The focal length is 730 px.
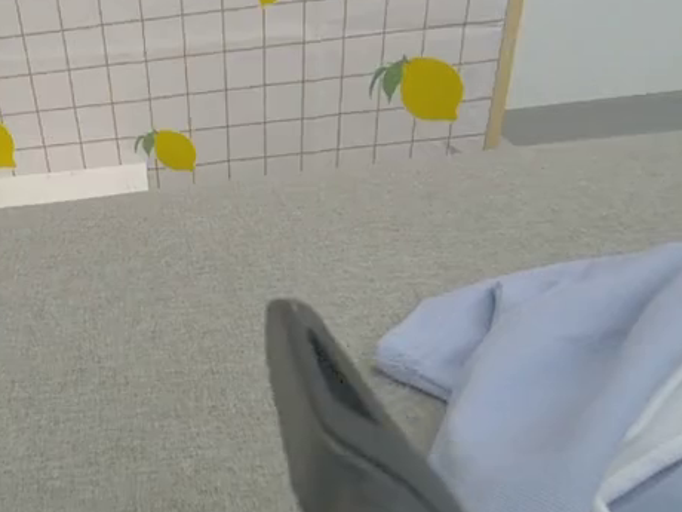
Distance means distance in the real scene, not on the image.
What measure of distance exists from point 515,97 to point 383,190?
0.883 metres

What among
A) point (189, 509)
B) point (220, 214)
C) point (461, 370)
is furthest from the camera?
point (220, 214)

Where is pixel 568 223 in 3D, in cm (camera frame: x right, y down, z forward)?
(11.0, -1.7, 42.4)

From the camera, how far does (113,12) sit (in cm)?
84.8

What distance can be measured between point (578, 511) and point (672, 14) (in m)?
1.226

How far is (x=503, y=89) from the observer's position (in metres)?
1.058

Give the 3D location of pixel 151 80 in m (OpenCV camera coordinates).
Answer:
(-0.234, -0.227, 0.908)

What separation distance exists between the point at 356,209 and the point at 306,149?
0.605 meters

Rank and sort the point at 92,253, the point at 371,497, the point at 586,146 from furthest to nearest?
the point at 586,146, the point at 92,253, the point at 371,497

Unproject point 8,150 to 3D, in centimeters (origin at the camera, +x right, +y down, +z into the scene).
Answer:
(-43.2, -14.7, 89.6)

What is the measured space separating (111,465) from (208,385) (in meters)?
0.055

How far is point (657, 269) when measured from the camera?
326 millimetres

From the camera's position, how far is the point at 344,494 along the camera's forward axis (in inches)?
3.21

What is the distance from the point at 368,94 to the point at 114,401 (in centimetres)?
78.1

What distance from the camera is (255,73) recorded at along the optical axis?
3.097ft

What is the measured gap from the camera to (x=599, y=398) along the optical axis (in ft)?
0.827

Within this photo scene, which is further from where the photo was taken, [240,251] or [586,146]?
[586,146]

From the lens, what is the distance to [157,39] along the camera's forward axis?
0.881 m

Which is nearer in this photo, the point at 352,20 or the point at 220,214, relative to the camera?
the point at 220,214

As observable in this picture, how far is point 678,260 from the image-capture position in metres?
0.332

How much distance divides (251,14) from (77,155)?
28.5cm

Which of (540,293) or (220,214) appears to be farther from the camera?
(220,214)

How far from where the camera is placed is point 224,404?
28.9 centimetres
